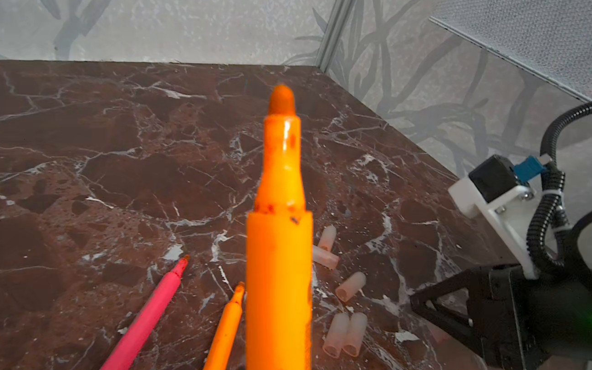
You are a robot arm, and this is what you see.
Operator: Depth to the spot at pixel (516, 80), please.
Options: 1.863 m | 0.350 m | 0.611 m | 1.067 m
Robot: 0.611 m
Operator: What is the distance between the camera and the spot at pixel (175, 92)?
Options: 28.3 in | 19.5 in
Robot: 19.5 in
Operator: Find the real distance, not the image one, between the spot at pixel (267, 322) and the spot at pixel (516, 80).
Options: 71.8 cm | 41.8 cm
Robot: 71.8 cm
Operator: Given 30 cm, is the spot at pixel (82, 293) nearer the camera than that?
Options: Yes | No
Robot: Yes
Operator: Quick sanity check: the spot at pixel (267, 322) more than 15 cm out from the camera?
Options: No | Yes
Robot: No
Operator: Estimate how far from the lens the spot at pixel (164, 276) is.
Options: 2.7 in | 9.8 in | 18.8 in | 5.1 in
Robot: 9.8 in
